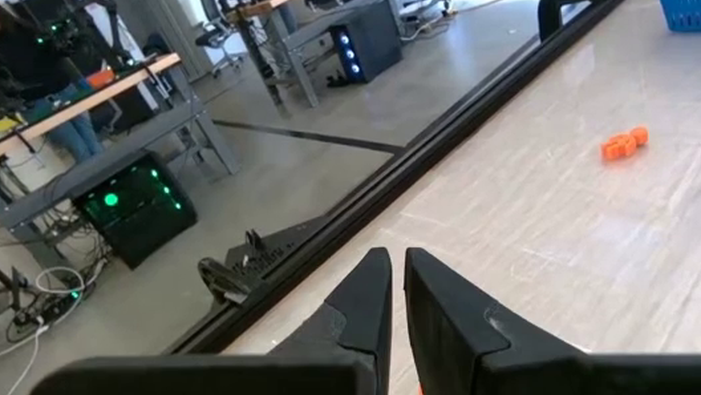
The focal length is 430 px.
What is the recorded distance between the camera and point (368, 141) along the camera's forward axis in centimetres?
233.3

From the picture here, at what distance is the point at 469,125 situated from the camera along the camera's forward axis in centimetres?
46.0

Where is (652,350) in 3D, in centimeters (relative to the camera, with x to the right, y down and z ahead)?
(14.6, 7.4, 20.4)

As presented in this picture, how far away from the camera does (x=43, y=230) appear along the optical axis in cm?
249.6

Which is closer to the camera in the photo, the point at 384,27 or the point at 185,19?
the point at 384,27

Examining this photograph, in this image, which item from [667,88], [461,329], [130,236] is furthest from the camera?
[130,236]

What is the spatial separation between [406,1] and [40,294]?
11.537 ft

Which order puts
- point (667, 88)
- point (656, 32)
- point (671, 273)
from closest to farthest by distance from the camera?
point (671, 273)
point (667, 88)
point (656, 32)

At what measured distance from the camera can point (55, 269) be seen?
2394 mm

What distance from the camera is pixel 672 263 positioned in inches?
9.43

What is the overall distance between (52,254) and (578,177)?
2.90 m

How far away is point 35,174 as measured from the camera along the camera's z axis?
7.316 feet

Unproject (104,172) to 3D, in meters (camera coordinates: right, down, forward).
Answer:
(-1.228, -0.126, 2.147)

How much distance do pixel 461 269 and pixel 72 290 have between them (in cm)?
242.6

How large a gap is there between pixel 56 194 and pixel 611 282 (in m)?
2.40

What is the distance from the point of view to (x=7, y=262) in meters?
2.43

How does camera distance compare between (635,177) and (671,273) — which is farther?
(635,177)

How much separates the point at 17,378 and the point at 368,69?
2641 mm

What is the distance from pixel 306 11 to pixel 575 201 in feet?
11.27

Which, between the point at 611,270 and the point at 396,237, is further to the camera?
the point at 396,237

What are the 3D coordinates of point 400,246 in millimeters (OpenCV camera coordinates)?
(40, 40, 347)

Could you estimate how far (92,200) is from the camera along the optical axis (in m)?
2.12

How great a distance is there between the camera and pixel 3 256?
244.2 centimetres
